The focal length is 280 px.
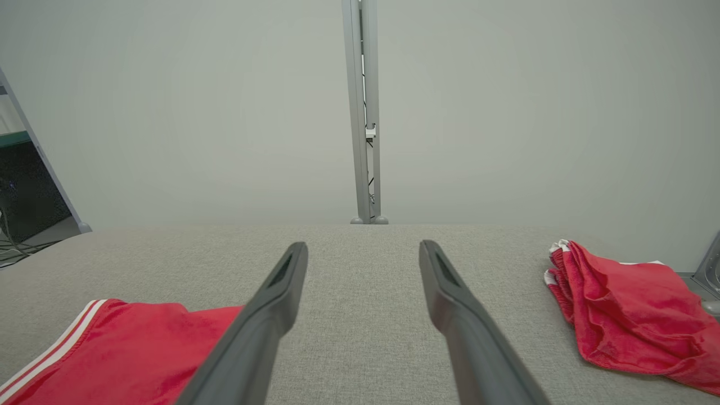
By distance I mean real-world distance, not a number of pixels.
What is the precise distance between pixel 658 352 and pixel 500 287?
144 mm

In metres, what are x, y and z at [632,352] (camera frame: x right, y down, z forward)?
(0.239, 0.112, 0.232)

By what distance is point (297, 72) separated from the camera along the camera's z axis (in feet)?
2.18

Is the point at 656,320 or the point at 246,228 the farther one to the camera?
the point at 246,228

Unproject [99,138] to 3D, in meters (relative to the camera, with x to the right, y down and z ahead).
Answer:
(-0.758, -0.255, 0.791)

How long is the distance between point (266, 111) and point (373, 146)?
0.29 metres

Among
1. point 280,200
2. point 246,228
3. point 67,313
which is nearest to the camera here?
point 67,313

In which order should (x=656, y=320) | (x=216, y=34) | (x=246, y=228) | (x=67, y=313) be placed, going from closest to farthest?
(x=656, y=320) → (x=67, y=313) → (x=246, y=228) → (x=216, y=34)

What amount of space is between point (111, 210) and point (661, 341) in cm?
128.4

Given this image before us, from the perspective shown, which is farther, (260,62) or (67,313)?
(260,62)

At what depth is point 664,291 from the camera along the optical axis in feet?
0.81

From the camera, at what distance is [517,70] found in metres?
0.61

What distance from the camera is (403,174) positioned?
2.468 feet

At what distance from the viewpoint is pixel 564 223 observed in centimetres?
74.3

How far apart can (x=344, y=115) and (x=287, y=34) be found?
0.22m

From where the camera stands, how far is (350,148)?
2.403 feet

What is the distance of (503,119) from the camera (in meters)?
0.66

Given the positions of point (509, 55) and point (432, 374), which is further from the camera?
point (509, 55)

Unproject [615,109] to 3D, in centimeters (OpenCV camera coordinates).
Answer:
(58.0, -26.2, 60.8)

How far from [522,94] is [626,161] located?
31.0cm

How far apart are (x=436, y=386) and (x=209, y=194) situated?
0.83 meters

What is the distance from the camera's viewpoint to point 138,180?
2.765 ft

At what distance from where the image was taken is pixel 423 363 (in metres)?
0.25
